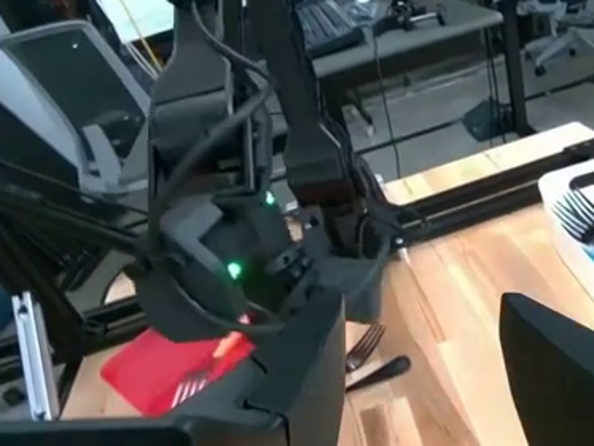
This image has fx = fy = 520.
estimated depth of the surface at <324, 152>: 563 millimetres
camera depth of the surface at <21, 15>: 3316 millimetres
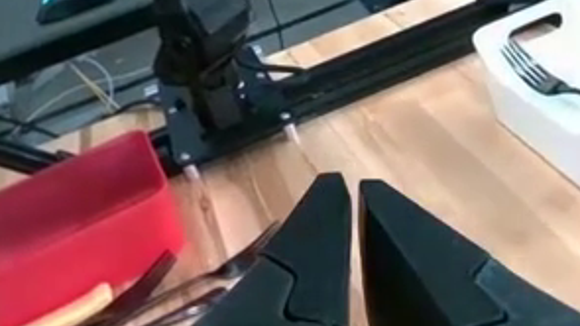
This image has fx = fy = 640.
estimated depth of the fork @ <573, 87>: 533 millimetres
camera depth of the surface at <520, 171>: 514 millimetres
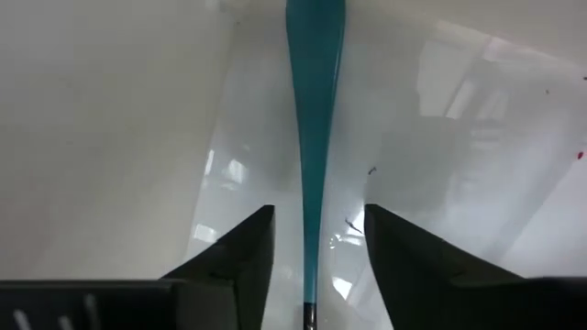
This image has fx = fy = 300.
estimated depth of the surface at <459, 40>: 89 millimetres
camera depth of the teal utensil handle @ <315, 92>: 103 millimetres
